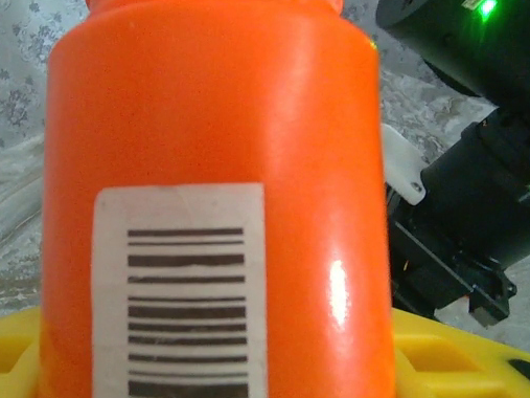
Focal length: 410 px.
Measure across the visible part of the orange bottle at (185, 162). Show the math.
Physical size ≈ 5.1 cm
Opposite edges: (45, 162), (382, 162)
Size in pixels = 382 - 45 = 337 px
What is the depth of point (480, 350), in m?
0.063
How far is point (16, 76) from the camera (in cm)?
49.6
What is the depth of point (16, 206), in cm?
43.2
